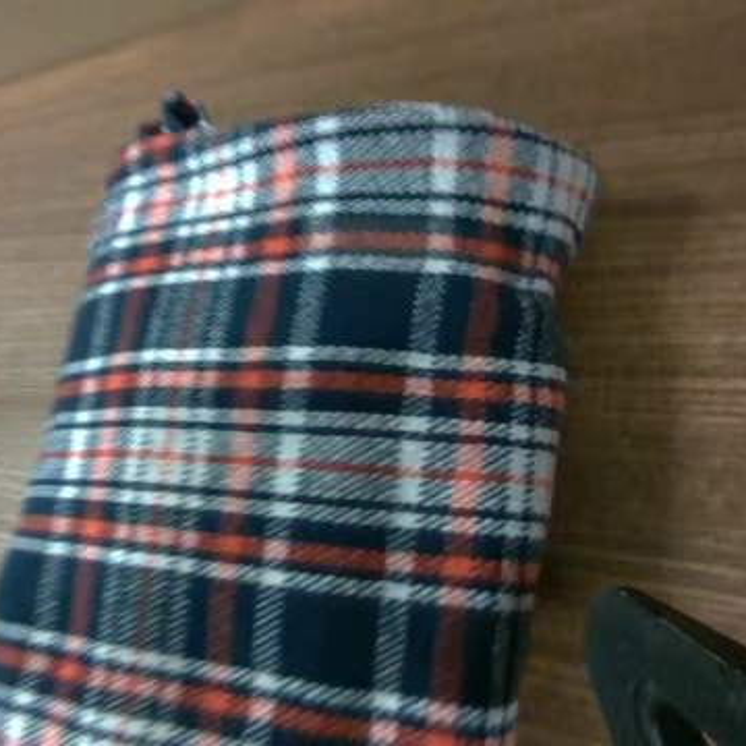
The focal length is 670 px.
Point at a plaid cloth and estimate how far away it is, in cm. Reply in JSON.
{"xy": [270, 577], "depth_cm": 14.9}
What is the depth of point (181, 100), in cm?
21.4
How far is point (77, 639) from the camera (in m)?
0.165
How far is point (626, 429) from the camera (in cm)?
17.3
